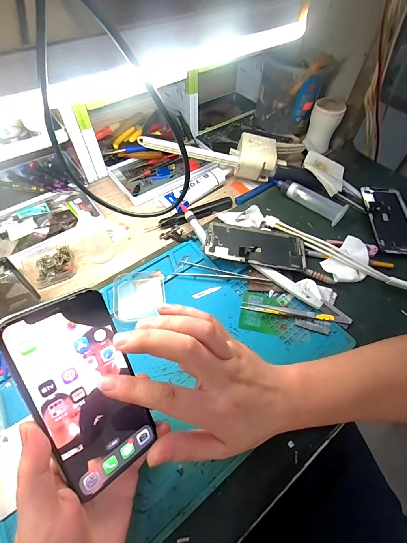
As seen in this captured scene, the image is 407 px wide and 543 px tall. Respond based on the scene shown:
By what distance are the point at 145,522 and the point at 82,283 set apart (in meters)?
0.264

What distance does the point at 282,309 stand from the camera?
1.108 feet

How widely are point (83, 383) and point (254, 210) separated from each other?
0.344m

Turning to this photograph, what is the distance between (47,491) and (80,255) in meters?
0.286

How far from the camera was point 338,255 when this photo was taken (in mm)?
380

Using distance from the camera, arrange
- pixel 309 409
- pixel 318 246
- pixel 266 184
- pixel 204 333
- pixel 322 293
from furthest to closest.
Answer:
pixel 266 184 > pixel 318 246 > pixel 322 293 > pixel 309 409 > pixel 204 333

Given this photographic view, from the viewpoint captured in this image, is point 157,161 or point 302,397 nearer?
point 302,397

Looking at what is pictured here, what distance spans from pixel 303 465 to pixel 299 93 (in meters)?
0.548

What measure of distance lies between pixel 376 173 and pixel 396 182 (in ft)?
0.173

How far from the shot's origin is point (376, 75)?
1.266ft

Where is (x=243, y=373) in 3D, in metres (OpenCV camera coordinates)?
(0.032, 0.082, 0.219)

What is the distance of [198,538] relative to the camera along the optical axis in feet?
0.763

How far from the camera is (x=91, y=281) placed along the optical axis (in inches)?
14.49

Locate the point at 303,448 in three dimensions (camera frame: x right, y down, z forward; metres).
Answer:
(0.097, 0.172, 0.264)

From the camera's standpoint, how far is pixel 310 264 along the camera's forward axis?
1.283 ft

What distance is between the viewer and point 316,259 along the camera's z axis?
1.285 ft

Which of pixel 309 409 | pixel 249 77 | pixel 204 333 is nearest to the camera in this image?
pixel 204 333

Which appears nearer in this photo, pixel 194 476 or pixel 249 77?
pixel 194 476

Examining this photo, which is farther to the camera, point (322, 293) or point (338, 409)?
point (322, 293)

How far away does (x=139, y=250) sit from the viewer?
402 mm

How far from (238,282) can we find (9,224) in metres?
0.358

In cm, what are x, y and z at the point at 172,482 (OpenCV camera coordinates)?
(-2.8, 19.1, 24.6)

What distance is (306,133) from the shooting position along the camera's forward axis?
52.9 centimetres
